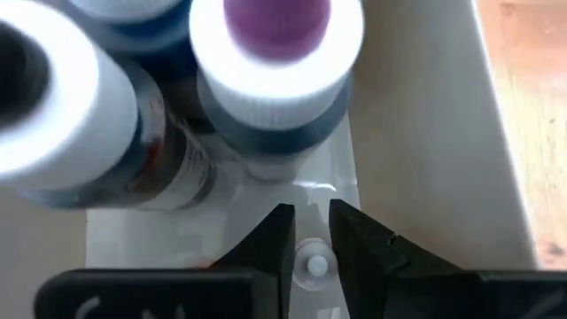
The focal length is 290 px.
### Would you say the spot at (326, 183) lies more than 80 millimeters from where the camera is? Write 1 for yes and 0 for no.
1

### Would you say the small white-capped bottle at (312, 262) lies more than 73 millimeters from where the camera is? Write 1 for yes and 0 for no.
1

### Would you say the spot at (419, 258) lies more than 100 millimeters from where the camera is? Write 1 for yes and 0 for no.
0

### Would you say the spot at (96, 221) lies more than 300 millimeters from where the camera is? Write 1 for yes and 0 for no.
0

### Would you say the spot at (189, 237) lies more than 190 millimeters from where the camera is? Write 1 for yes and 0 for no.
0

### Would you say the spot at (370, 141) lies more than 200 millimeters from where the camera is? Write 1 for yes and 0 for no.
0

